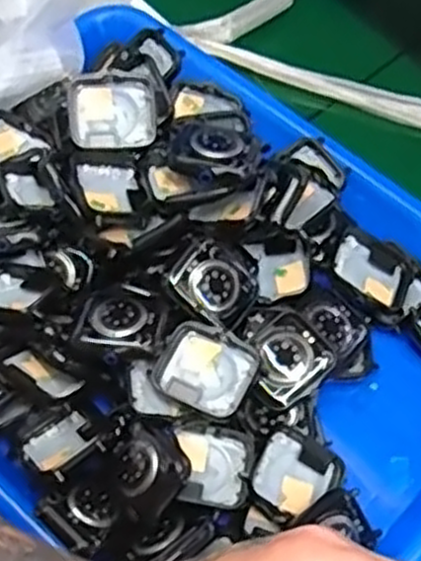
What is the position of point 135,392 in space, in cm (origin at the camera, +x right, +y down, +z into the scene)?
(-3.3, 5.1, 34.2)

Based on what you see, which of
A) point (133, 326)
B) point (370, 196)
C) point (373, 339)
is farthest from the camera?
point (370, 196)

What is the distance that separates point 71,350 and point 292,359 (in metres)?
0.099

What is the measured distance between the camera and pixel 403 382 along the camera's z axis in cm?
37.8

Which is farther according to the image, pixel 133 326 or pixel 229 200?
pixel 229 200

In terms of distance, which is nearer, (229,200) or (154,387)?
(154,387)

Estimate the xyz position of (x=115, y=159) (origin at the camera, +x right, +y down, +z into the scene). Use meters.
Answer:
(-0.048, -0.059, 0.396)

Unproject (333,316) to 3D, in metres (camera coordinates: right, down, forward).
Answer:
(0.058, 0.018, 0.366)

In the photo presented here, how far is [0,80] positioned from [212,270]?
0.160 m

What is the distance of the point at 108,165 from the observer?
1.291 ft

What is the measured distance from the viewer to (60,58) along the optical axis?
43.4 cm

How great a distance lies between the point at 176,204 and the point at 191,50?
0.114 m

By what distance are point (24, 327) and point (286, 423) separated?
12.7 centimetres

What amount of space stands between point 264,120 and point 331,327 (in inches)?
5.05

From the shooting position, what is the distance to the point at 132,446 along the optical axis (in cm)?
33.7

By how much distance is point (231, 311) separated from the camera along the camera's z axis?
1.202 ft

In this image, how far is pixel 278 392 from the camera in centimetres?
34.1

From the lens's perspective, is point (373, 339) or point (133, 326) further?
point (373, 339)

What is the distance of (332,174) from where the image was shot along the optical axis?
0.399 meters

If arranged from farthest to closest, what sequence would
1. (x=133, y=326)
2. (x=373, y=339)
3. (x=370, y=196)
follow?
(x=370, y=196)
(x=373, y=339)
(x=133, y=326)

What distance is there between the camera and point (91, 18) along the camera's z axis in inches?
18.11

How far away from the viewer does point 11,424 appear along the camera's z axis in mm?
357

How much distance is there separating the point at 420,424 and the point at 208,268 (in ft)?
0.422
